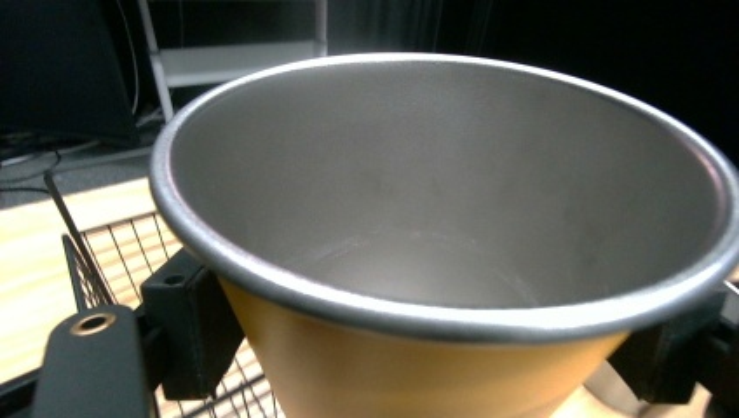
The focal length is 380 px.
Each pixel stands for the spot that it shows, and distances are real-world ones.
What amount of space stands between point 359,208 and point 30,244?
35.2cm

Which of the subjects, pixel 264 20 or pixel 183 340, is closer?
pixel 183 340

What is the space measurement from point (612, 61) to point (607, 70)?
0.085 feet

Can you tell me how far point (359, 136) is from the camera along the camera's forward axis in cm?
9.1

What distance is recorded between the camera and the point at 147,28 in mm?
1412

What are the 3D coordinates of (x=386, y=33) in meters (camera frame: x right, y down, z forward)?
(0.094, -0.898, 1.936)

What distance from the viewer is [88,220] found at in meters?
0.342

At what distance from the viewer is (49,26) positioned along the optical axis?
1212mm

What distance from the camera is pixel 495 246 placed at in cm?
9.7

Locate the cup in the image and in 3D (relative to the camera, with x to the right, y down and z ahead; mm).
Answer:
(436,216), at (19, 2, 104)

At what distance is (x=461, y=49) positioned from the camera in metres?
1.511

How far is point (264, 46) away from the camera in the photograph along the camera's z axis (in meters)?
1.602

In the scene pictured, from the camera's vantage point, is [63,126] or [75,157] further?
[75,157]

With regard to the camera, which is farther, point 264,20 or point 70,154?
point 264,20

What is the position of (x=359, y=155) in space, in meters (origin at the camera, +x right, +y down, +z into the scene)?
(-0.002, -0.013, 0.093)

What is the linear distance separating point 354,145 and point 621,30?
1.260 meters

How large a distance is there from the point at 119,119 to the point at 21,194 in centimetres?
42.9

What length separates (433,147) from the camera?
0.094 metres
